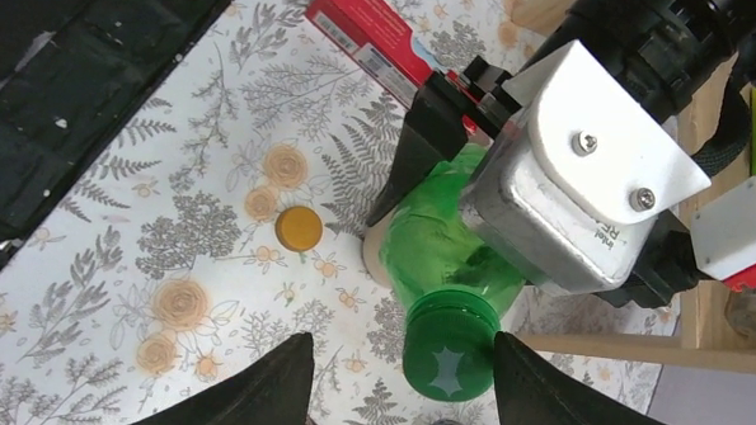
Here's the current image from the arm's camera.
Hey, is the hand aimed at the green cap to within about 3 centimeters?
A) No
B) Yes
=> B
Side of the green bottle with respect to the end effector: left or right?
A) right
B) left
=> A
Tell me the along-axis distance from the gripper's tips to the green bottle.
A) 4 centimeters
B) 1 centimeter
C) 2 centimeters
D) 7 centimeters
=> C
